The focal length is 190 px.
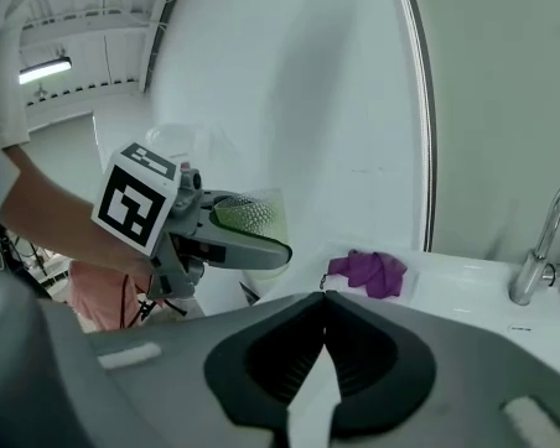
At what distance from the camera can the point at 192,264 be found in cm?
20.4

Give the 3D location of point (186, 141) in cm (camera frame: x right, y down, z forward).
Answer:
(-50.5, -41.0, 91.4)

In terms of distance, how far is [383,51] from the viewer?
0.816 feet

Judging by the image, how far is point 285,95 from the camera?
49.5 cm

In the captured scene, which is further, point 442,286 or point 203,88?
point 203,88

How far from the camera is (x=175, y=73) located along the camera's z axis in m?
1.232

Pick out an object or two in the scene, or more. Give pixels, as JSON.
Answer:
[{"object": "ceiling tube", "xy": [47, 71]}]

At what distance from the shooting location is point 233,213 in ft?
0.647

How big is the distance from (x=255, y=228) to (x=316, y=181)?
1.251 feet

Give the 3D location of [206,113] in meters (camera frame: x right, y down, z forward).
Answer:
(-0.447, -0.610, 0.963)

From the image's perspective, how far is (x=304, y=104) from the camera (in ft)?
1.502

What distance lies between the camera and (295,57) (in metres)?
0.411

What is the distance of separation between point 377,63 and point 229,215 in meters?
0.416

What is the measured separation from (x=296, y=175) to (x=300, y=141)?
0.364 feet

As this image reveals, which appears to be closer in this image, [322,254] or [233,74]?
[322,254]

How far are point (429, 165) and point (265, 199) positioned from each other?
0.479 meters

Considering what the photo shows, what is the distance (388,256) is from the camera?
0.392 m

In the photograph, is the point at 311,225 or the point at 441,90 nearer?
the point at 441,90
